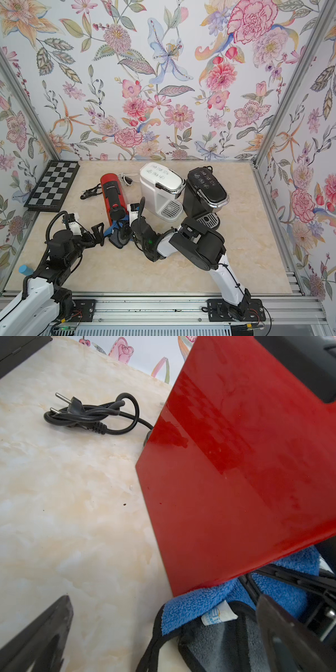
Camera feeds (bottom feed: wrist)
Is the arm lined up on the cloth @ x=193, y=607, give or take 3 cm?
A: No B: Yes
A: No
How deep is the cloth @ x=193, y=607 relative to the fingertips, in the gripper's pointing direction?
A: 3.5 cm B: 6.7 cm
A: 3.5 cm
